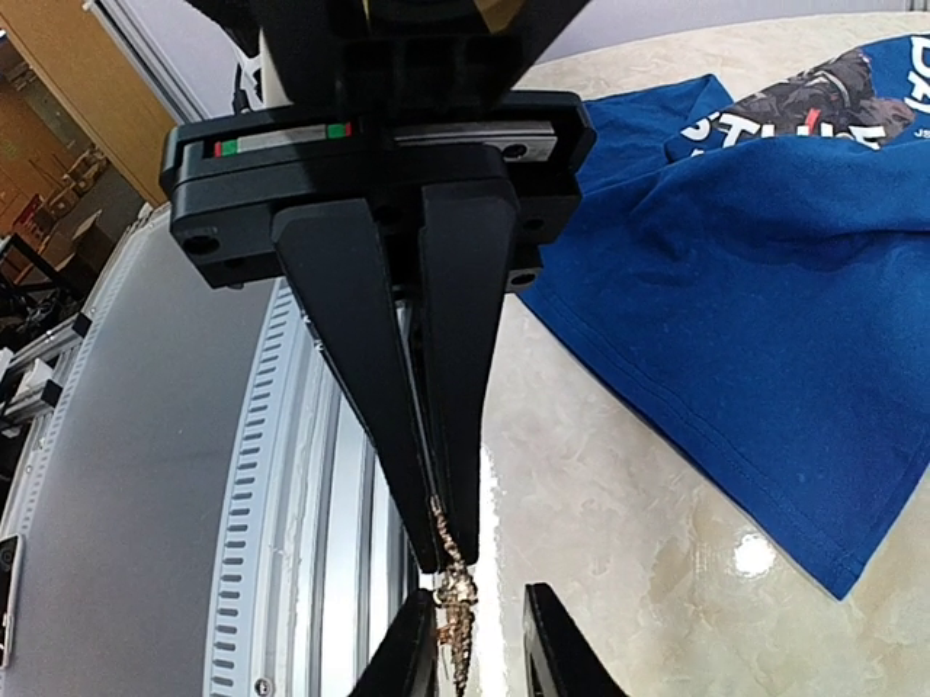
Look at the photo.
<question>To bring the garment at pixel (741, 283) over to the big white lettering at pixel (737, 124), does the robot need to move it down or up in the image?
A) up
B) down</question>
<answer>A)</answer>
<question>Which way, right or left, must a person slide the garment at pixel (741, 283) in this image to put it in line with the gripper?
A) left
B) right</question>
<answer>A)</answer>
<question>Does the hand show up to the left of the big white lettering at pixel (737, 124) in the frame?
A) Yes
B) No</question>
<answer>A)</answer>
